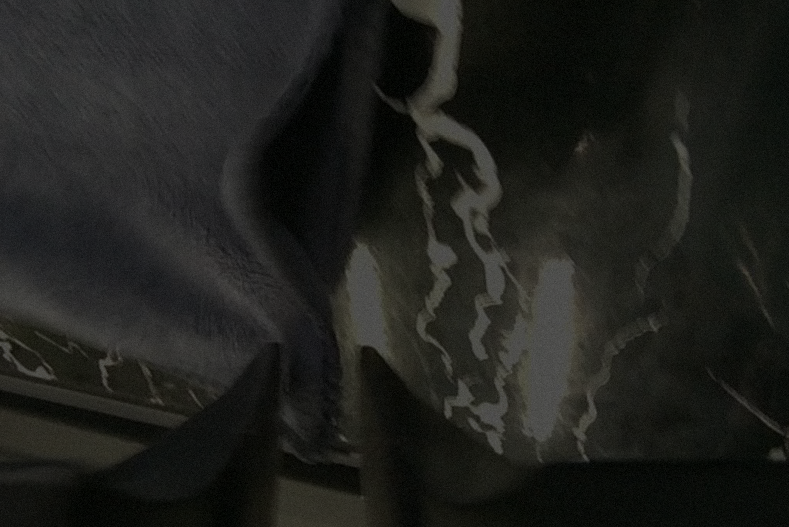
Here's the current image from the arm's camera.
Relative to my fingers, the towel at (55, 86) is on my left.
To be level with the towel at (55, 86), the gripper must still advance 57 mm.
